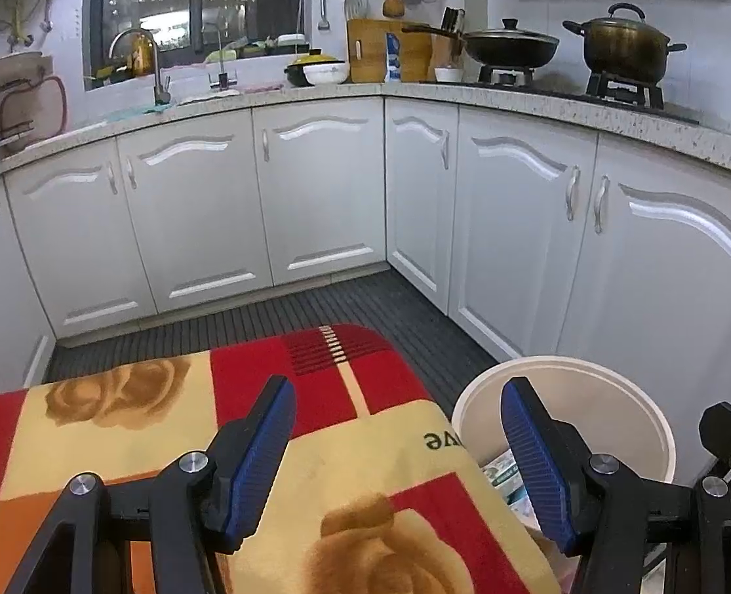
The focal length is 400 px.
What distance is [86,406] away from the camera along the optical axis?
343 mm

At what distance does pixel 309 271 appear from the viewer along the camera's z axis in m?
1.509

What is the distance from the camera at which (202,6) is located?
55.25 inches

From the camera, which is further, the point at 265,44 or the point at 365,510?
the point at 265,44

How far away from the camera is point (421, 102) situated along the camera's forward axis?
1089 millimetres

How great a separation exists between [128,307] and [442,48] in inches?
61.94

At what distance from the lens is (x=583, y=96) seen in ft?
2.076

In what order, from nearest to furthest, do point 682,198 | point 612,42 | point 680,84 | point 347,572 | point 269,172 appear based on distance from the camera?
1. point 347,572
2. point 682,198
3. point 612,42
4. point 680,84
5. point 269,172

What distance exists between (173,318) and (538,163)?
4.245 ft

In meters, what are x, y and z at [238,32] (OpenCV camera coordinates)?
(-0.616, -1.218, 1.524)

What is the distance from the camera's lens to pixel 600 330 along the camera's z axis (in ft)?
2.277

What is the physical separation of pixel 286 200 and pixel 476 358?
812mm

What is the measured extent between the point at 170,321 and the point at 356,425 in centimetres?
127.5

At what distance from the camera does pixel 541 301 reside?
84.3 centimetres

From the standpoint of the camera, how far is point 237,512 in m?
0.070

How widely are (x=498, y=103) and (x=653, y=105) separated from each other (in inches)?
14.86

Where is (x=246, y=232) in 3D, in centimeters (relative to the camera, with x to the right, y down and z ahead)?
(-41.3, -22.1, 134.8)

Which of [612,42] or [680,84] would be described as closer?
[612,42]

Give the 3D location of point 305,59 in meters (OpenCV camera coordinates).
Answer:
(-0.264, -0.966, 1.438)

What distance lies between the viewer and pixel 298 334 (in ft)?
1.457

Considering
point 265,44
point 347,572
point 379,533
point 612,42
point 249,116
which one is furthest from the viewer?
point 265,44

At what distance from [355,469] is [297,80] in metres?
1.544
